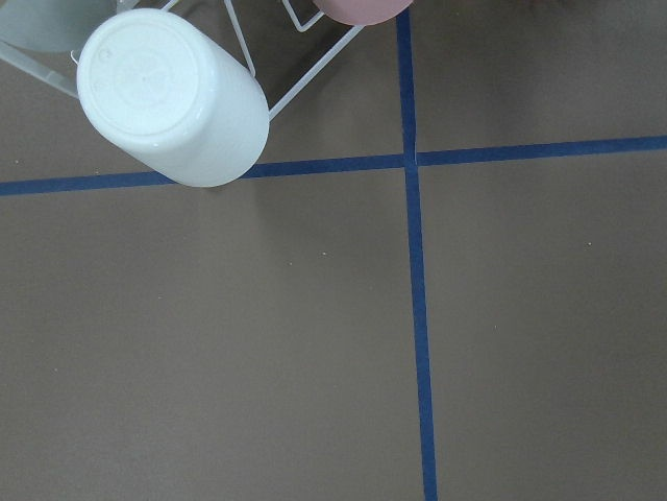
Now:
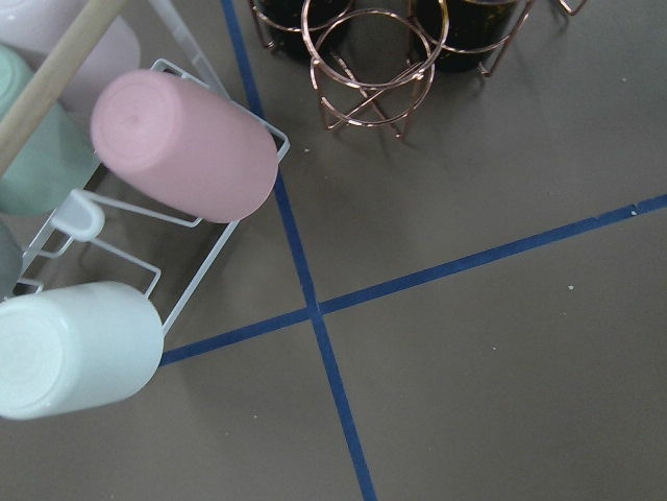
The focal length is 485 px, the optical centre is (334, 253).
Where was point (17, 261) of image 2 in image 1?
[116, 6]
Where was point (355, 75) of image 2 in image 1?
out of view
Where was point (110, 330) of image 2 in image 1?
[237, 87]
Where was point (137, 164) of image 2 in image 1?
out of view
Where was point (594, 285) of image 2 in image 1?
out of view
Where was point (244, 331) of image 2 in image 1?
[330, 163]
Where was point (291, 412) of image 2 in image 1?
[361, 258]
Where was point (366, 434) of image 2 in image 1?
[433, 298]
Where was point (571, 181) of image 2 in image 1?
out of view
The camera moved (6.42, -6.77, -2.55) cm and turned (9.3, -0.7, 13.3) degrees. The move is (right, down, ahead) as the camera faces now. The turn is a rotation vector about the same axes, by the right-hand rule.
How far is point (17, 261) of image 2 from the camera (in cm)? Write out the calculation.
Same point in image 1: (116, 6)
Lens distortion: small
Without the rotation = (116, 6) rotated by (-9.3, 0.7, -13.3) degrees = (96, 150)
Disparity in y = 150 - 261 = -111 px
Pixels from centre = 150 - 253 = -103 px
Depth = (focal length * move down - pixels from centre * move ahead) / disparity = (485 * (-6.77) - (-103) * (-2.55)) / (-111) = (-3283.45 - 262.65) / (-111) = -3546.1 / (-111) = 31.9 cm
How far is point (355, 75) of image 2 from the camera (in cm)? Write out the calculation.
Same point in image 1: out of view, so can't triangulate
Depth: about 40.1 cm
